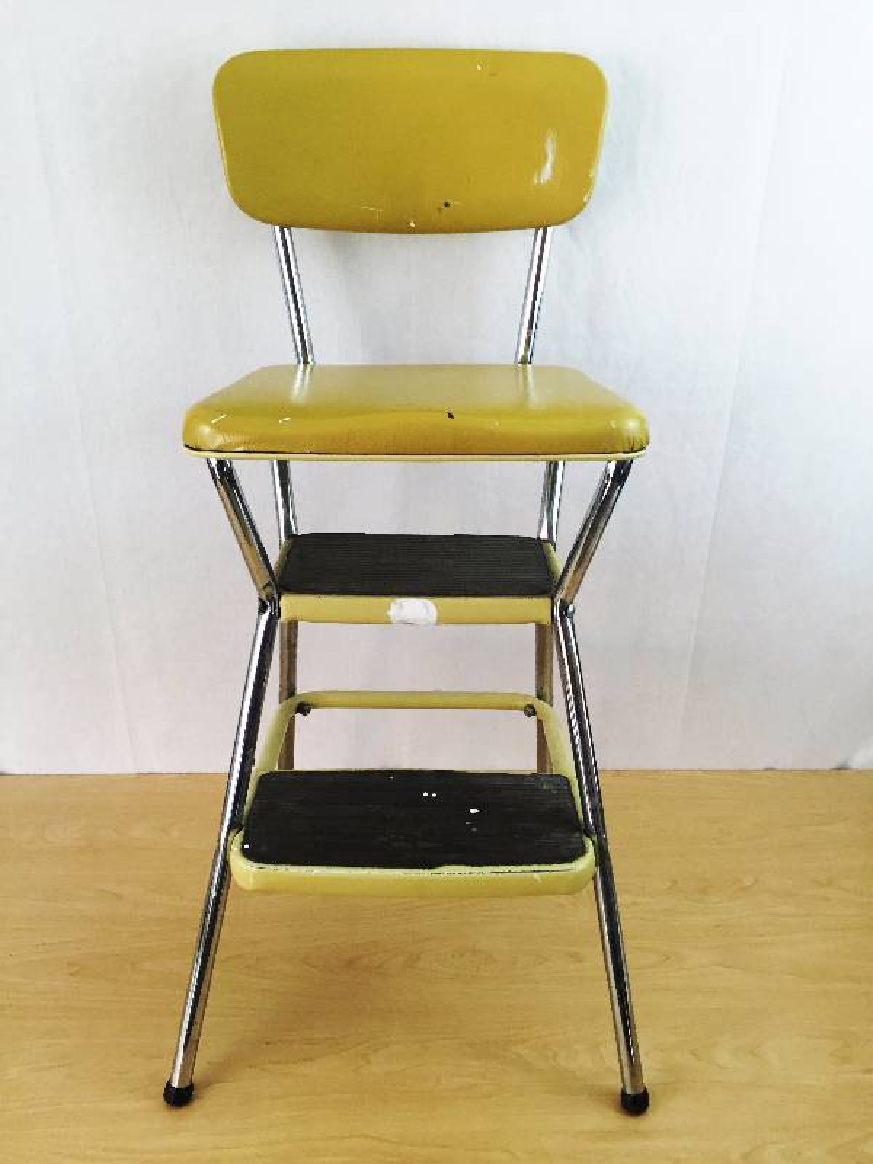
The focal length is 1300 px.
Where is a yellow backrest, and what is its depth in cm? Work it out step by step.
Location: (409, 138)
Endpoints: (220, 136), (598, 138)
Apparent span = sqrt((598 - 220)^2 + (138 - 136)^2) = 378 px
True span: about 35.9 cm
Depth = focal length * true span / apparent span = 1300 * 35.9 / 378 = 123.5 cm
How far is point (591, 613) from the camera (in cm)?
157.2
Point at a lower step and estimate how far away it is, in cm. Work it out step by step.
Location: (413, 834)
Endpoints: (239, 834), (585, 837)
Apparent span = sqrt((585 - 239)^2 + (837 - 834)^2) = 346 px
True span: about 29.6 cm
Depth = focal length * true span / apparent span = 1300 * 29.6 / 346 = 111.2 cm
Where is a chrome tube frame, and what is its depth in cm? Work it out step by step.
Location: (234, 783)
Endpoints: (186, 1102), (230, 464)
Apparent span = sqrt((230 - 186)^2 + (1102 - 464)^2) = 640 px
True span: about 55.9 cm
Depth = focal length * true span / apparent span = 1300 * 55.9 / 640 = 113.5 cm
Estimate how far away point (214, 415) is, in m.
0.98
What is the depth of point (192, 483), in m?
1.50
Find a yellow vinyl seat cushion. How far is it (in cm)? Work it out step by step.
Location: (415, 412)
Endpoints: (188, 412), (642, 416)
Apparent span = sqrt((642 - 188)^2 + (416 - 412)^2) = 454 px
True span: about 34.3 cm
Depth = focal length * true span / apparent span = 1300 * 34.3 / 454 = 98.2 cm
